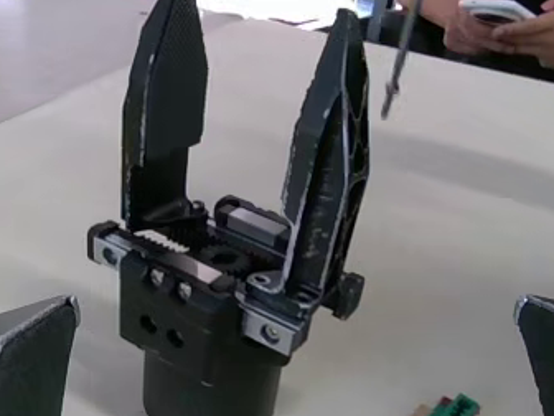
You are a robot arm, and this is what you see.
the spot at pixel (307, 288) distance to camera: 0.184 m
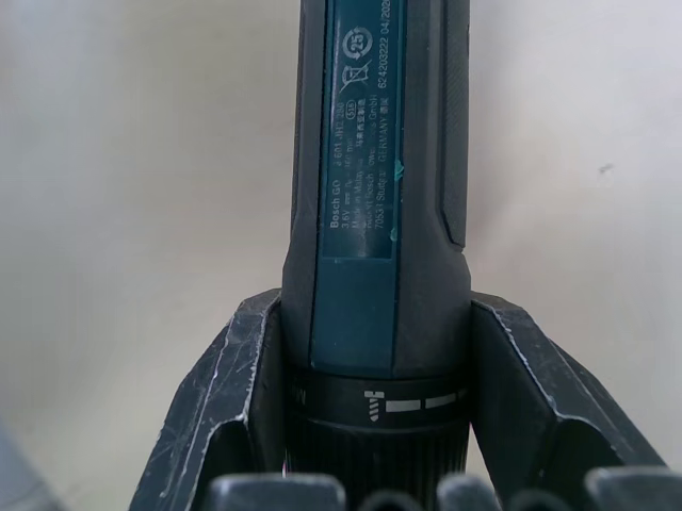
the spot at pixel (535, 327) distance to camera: 0.071 m
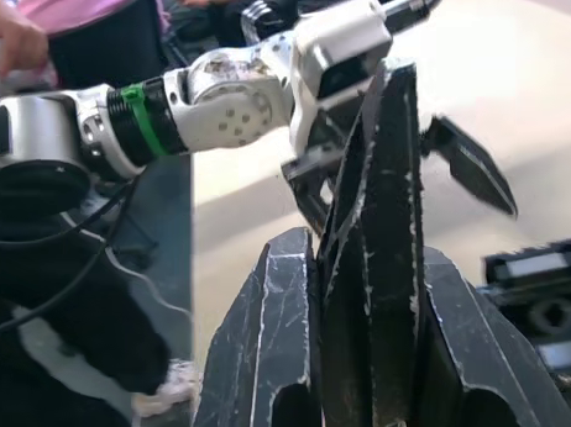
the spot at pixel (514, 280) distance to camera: 0.170 m
